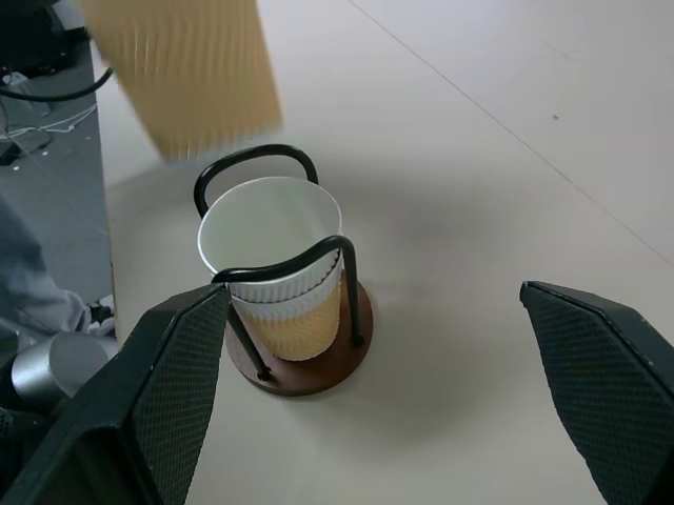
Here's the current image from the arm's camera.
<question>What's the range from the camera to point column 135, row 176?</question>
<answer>around 42.2cm</answer>
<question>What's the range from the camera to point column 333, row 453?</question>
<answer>around 25.1cm</answer>
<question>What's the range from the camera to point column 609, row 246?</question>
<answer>around 32.5cm</answer>
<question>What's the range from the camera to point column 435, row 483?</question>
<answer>around 23.8cm</answer>
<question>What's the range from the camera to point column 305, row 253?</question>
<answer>around 18.2cm</answer>
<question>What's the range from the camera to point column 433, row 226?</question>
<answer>around 35.1cm</answer>
